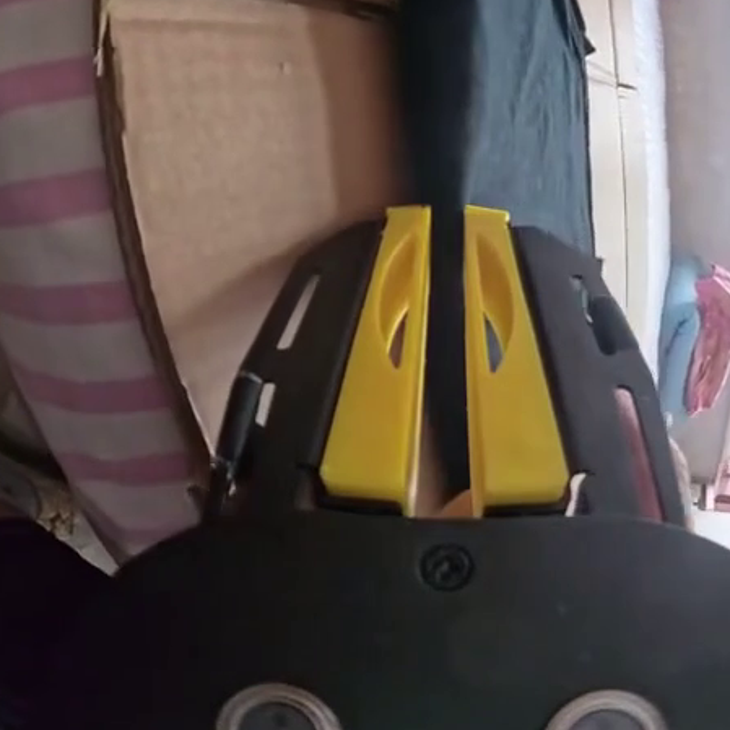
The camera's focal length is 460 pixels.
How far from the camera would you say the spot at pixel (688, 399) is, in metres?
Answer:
2.2
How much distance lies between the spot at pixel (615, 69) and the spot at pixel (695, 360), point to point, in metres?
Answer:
2.1
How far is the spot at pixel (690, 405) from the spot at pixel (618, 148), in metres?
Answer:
2.2
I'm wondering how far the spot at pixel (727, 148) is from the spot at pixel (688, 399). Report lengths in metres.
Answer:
1.5
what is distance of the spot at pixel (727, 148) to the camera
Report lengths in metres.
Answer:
1.9
